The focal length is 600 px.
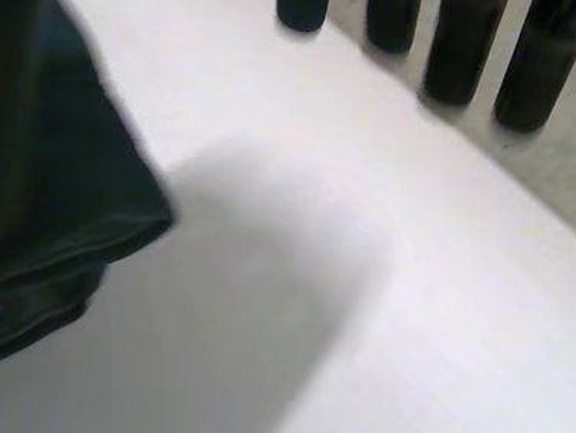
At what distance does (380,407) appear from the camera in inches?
8.37

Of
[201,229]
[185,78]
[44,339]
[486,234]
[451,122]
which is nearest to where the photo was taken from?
[44,339]

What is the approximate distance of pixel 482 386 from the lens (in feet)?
0.858

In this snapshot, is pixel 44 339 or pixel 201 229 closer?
pixel 44 339

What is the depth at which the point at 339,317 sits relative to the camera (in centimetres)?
23.4

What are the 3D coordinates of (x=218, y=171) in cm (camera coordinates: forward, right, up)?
(26.0, -3.0, 1.9)

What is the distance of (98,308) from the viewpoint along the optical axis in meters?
0.173

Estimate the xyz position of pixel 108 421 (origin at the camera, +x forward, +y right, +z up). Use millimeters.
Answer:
(151, -45, -52)

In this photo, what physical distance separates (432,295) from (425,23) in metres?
0.313

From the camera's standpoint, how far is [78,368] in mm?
157

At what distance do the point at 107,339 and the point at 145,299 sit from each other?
0.068ft

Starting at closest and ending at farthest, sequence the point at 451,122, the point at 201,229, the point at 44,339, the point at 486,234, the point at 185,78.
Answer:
the point at 44,339
the point at 201,229
the point at 185,78
the point at 486,234
the point at 451,122

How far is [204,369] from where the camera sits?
178 millimetres

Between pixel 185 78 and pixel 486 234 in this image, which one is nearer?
pixel 185 78

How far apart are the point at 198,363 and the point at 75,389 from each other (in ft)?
0.126

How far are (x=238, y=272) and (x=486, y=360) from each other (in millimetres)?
135

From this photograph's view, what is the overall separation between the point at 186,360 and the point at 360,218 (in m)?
0.150

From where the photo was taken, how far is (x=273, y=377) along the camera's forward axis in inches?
7.56

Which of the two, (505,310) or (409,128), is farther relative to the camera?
(409,128)

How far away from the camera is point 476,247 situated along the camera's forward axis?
0.371m

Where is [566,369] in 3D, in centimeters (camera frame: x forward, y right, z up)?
(32.4, 15.1, -8.3)

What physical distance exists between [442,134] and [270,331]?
345mm

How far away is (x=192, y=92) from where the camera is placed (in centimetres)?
30.3
